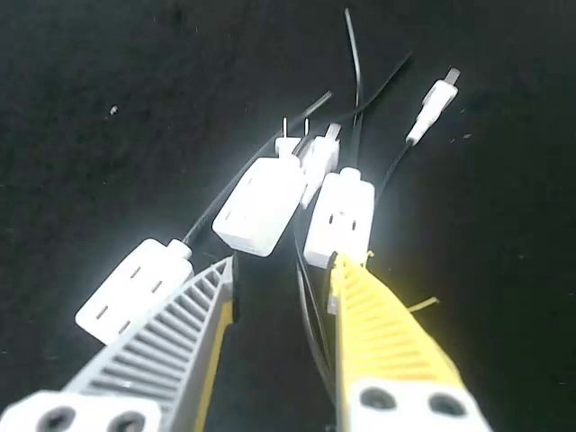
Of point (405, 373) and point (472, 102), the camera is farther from point (472, 102).
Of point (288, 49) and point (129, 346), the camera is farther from point (288, 49).
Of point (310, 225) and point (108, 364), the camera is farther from point (310, 225).
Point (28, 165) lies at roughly 23.3 cm from the camera.
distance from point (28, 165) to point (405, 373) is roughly 23.2 cm
